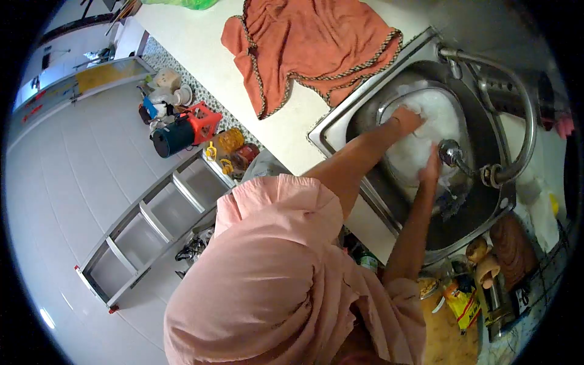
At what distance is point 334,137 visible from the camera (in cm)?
38.9

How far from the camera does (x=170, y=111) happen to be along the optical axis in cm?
125.9

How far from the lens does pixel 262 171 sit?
585mm

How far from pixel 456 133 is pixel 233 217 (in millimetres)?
553

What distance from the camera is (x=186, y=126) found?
1.125 metres

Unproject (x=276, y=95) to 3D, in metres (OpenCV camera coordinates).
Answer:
(-0.036, -0.174, 0.370)

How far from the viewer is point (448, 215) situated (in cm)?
47.5

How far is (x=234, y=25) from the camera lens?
30.2 cm

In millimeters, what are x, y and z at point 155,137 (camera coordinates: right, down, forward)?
(-946, -275, 1013)

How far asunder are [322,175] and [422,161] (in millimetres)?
352

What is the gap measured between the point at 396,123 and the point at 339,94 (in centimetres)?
16.4

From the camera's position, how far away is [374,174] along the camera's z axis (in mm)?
510

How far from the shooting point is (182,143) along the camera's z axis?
111.1 centimetres

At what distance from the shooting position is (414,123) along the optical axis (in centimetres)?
40.7

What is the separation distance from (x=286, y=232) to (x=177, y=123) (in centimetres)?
128.1

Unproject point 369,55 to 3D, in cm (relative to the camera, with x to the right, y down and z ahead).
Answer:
(14.1, -22.7, 27.2)

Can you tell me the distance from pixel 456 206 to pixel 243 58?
2.516ft
